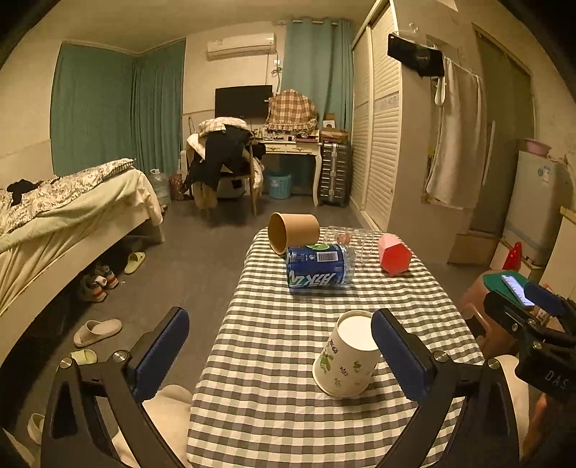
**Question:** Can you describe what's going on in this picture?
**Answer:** Robot grippers reach in around a table with a checked cloth holding cups and a blue-labelled bottle, in a lived-in room with a bed, a cluttered desk and teal curtains.

**Question:** The red cup at column 393, row 252 farther than the checked tablecloth at column 273, row 360 by? Answer in centimeters.
**Answer:** approx. 14.5 centimetres

**Question:** Is the blue bottle at column 320, row 265 less than 10 centimetres out from the lens? Answer yes or no.
**Answer:** no

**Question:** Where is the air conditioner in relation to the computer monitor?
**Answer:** On the wall above it

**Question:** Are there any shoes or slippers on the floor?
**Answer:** Yes, there are several shoes and slippers on the floor by the bed.

